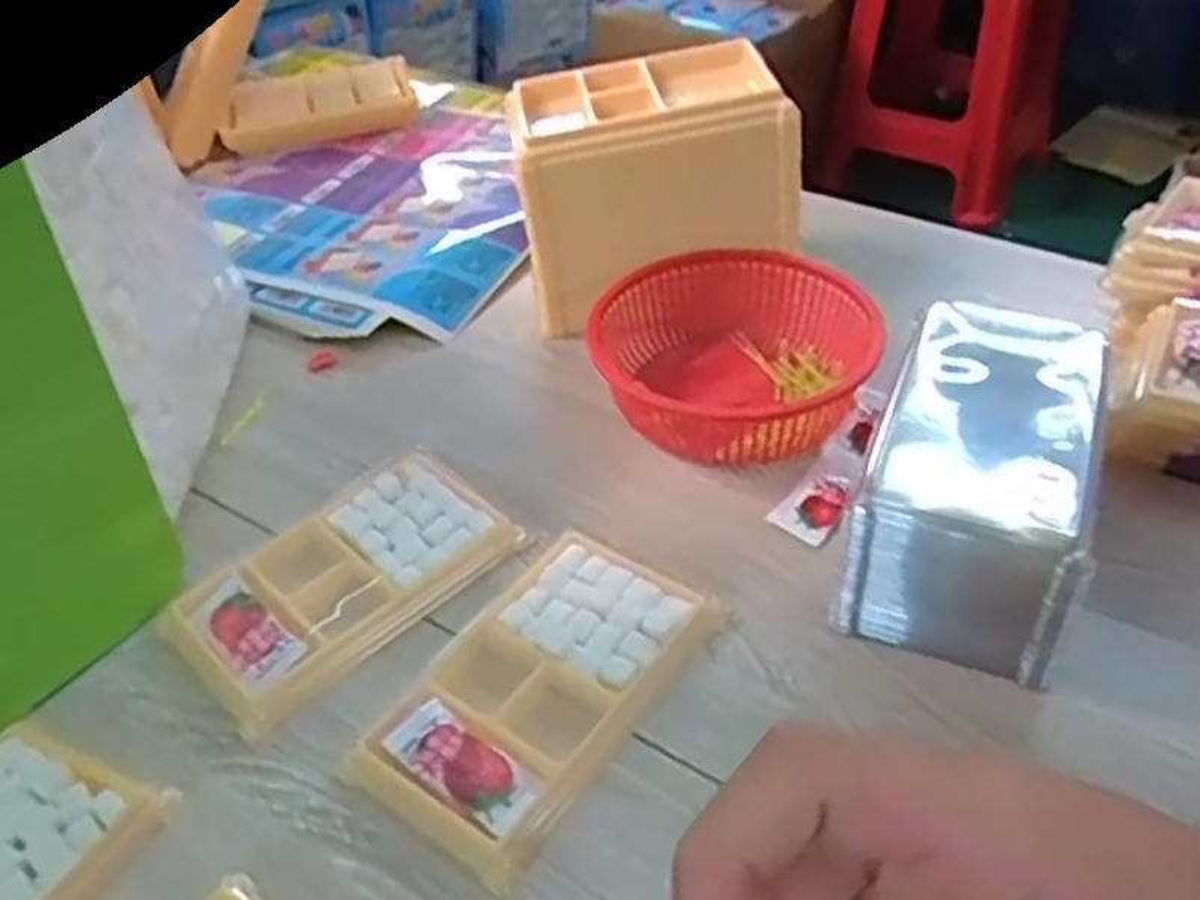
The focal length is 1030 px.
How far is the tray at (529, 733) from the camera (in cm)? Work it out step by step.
Edge pixels: (633, 560), (422, 833)
Real size: about 12.9 cm
Apparent size = sqrt((633 - 422)^2 + (833 - 560)^2) = 345 px
Depth = focal length * real size / apparent size = 1030 * 12.9 / 345 = 38.5 cm
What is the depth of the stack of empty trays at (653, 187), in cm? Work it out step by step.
Edge pixels: (522, 210), (800, 158)
Real size: about 15.4 cm
Apparent size = sqrt((800 - 522)^2 + (210 - 158)^2) = 283 px
Depth = focal length * real size / apparent size = 1030 * 15.4 / 283 = 56.0 cm
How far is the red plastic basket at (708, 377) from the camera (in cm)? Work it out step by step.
Edge pixels: (586, 346), (885, 346)
Real size: about 14.7 cm
Apparent size = 885 - 586 = 299 px
Depth = focal length * real size / apparent size = 1030 * 14.7 / 299 = 50.6 cm
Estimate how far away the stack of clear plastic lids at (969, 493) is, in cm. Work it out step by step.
Edge pixels: (1035, 315), (940, 658)
Real size: about 14.3 cm
Apparent size = sqrt((1035 - 940)^2 + (658 - 315)^2) = 356 px
Depth = focal length * real size / apparent size = 1030 * 14.3 / 356 = 41.4 cm
